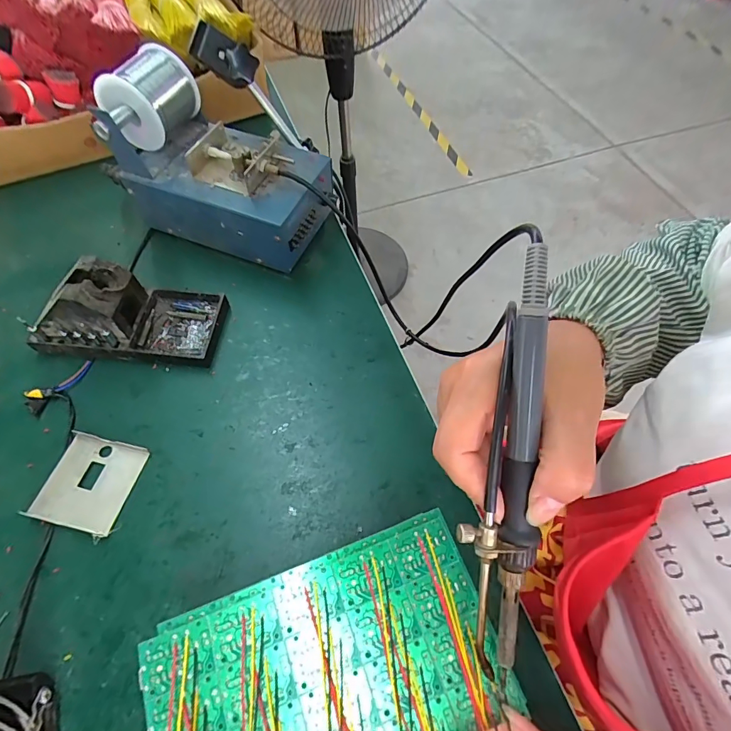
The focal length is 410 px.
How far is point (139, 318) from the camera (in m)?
0.337
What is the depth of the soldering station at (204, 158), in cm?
42.2
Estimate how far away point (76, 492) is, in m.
0.316
